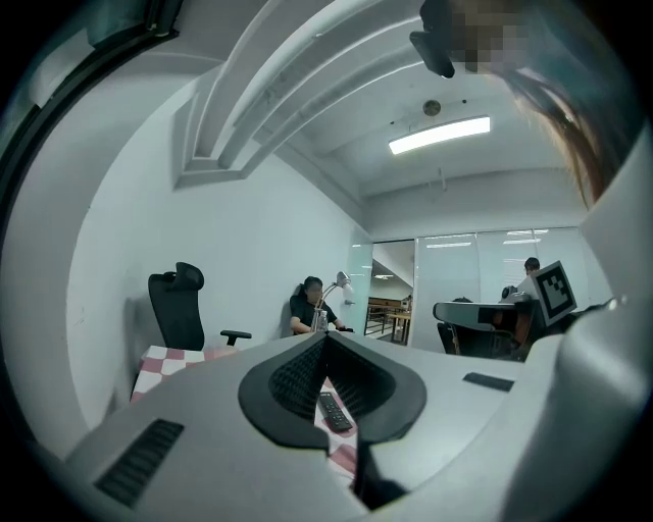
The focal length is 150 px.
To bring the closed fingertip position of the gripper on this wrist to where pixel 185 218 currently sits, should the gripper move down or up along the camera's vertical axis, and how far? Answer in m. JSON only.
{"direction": "up", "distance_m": 0.368}

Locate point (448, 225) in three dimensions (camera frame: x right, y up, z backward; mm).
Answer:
(2287, 613, -2396)

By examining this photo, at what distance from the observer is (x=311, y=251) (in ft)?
6.51

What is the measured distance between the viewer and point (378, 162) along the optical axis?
2.55 meters

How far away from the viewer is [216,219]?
114.3 centimetres

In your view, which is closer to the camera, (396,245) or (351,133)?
(351,133)

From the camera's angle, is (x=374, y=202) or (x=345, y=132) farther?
(x=374, y=202)

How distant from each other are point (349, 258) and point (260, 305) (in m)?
1.70

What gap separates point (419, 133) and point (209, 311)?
271.4 centimetres

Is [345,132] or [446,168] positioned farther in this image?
[446,168]

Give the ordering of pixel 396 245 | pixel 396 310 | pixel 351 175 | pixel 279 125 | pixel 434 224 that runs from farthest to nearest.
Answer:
pixel 396 310
pixel 396 245
pixel 351 175
pixel 434 224
pixel 279 125

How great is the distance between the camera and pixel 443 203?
2.52 m

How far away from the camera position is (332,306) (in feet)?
7.38

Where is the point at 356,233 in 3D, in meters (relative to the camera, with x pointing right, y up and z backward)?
(0.591, 0.470, -2.868)

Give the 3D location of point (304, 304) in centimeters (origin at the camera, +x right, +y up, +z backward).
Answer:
(-21.7, -47.8, -156.6)

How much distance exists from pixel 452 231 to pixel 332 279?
2.36 metres

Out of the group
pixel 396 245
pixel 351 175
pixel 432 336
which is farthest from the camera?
pixel 396 245

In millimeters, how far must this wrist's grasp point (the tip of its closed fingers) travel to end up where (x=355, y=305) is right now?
2810

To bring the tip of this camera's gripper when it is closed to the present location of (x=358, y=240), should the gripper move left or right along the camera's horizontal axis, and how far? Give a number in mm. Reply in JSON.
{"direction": "right", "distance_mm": 630}

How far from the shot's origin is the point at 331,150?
2.19 meters

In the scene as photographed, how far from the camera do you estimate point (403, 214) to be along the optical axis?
9.902ft

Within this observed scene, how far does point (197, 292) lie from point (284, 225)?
107.4 centimetres

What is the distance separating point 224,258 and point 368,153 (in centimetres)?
275.2

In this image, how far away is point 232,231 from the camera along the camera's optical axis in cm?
124.5

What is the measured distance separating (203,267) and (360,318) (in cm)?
270.6

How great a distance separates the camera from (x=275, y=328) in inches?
59.61

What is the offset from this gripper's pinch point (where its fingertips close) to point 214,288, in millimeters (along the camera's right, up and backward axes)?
(-924, -190, -1001)
